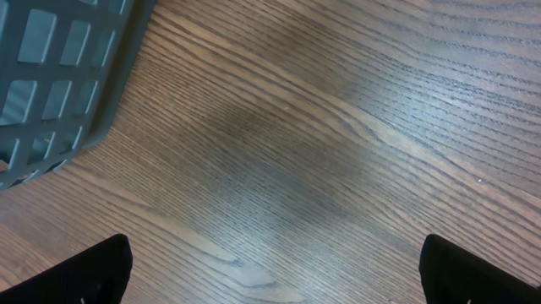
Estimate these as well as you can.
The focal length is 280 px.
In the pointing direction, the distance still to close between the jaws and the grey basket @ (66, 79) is 97 mm.
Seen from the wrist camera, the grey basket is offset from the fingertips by 124 mm left.
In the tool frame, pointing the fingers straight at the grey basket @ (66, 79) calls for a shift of 124 mm left and 39 mm up.
